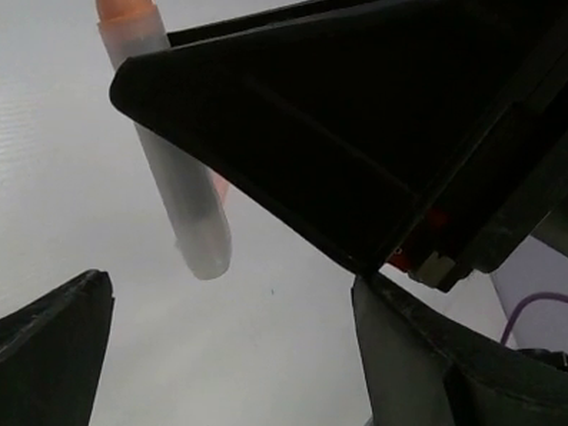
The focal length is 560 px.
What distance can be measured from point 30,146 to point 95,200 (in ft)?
0.152

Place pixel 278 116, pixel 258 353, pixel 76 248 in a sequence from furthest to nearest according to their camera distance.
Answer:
pixel 258 353 → pixel 76 248 → pixel 278 116

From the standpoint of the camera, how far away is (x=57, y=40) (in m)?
0.328

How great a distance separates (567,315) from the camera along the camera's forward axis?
737 millimetres

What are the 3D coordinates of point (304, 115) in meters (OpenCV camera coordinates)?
(0.004, -0.022, 0.127)

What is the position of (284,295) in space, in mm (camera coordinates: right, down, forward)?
(-1, 63, 428)

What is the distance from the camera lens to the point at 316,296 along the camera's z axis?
461mm

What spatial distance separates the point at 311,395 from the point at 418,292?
8.90 inches

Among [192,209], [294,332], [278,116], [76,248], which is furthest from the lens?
[294,332]

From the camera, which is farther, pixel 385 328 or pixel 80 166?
pixel 80 166

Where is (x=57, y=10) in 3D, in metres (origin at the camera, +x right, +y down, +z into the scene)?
(-0.138, -0.123, 0.333)

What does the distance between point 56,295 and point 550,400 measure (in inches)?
3.65

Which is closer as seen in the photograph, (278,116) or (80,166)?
(278,116)

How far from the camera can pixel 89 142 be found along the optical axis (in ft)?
1.066

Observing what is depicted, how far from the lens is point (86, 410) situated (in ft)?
0.390

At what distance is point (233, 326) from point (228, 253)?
0.715 feet

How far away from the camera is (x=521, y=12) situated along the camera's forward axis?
11.1 centimetres

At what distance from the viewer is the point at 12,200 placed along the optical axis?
0.277 m

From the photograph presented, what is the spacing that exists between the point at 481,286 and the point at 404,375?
2.283ft

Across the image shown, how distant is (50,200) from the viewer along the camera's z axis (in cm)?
29.4

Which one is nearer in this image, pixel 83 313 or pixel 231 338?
pixel 83 313

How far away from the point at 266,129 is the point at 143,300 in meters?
0.221

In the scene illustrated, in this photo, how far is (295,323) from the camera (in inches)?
16.91
